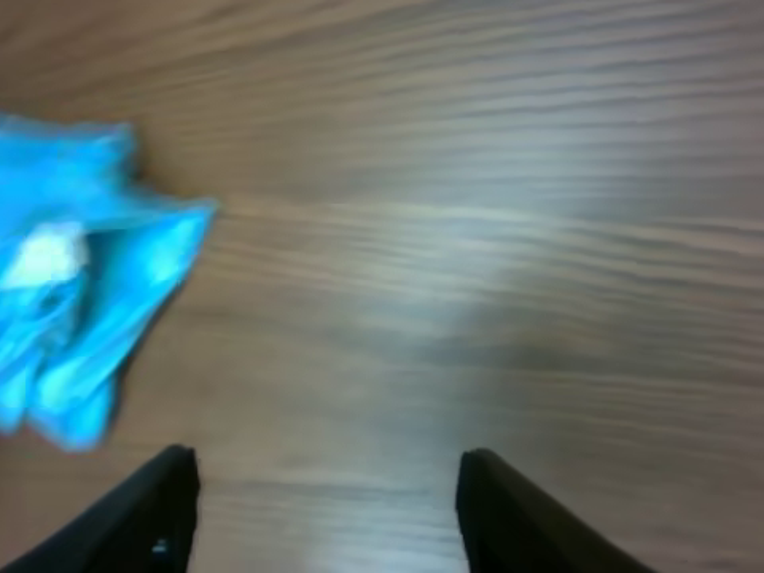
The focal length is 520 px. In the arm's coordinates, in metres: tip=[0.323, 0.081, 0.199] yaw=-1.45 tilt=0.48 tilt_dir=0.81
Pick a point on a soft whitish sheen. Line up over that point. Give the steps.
Soft whitish sheen: at (570, 225)
Going straight down, the gripper lands at: (443, 323)
Offset right in the image: about 0.064 m
Offset up in the image: about 0.055 m
Image right, in the arm's axes = (cos(yaw), sin(yaw)) = (cos(-1.45), sin(-1.45)) = (0.121, -0.993)
Image up, in the arm's axes = (-sin(yaw), cos(yaw)) = (0.993, 0.121)
Move = offset right * image right + offset up * image up = 0.064 * (0.121, -0.993) + 0.055 * (0.993, 0.121) = (0.062, -0.057) m
New position = tip + move = (0.323, 0.081) + (0.062, -0.057) = (0.385, 0.024) m
Length of the move = sqrt(0.062^2 + (-0.057)^2) = 0.084 m
Lined up to begin with (within 0.02 m)? 0.084 >= 0.02, so no
